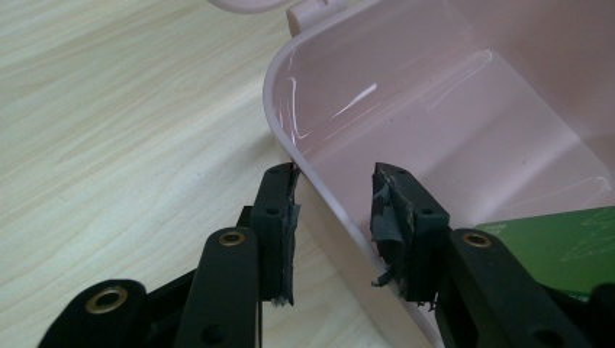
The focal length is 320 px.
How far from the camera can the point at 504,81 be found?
0.816ft

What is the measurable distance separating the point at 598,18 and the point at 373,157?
15.8 cm

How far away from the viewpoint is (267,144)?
0.23 metres

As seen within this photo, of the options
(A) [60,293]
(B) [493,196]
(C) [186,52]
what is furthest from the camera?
(C) [186,52]

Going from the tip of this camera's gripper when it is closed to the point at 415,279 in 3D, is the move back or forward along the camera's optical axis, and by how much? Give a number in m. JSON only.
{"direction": "back", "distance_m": 0.033}

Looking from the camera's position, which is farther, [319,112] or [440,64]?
[440,64]

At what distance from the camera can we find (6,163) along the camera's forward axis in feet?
0.70

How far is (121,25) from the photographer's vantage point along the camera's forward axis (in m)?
0.25

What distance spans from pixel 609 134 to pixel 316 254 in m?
0.23

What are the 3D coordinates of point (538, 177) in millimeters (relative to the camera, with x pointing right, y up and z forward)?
(169, -2, 228)

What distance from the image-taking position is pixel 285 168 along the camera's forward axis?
0.11 meters

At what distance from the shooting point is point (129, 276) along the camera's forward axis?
198 millimetres

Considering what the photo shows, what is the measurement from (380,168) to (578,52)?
0.20 meters

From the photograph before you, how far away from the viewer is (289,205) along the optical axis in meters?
0.09

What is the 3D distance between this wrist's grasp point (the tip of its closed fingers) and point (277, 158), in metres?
0.12

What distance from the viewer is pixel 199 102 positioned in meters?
0.23

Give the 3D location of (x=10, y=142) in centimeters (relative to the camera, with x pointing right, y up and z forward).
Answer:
(-20.6, 2.2, 21.8)

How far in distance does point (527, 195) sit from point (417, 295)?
193 mm

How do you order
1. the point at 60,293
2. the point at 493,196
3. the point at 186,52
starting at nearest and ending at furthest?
the point at 60,293 → the point at 493,196 → the point at 186,52

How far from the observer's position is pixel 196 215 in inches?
8.27

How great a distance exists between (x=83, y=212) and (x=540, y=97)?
1.135ft

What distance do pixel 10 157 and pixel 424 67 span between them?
30.2 centimetres

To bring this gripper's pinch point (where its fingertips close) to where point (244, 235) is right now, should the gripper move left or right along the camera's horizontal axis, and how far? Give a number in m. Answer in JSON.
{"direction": "left", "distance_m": 0.024}

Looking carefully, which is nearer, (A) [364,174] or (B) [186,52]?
(A) [364,174]

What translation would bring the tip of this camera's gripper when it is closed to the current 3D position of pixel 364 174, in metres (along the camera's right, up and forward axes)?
(0.031, 0.007, 0.107)

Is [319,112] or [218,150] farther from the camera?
[218,150]

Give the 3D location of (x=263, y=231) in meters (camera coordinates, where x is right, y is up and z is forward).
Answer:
(-0.011, -0.014, 0.078)
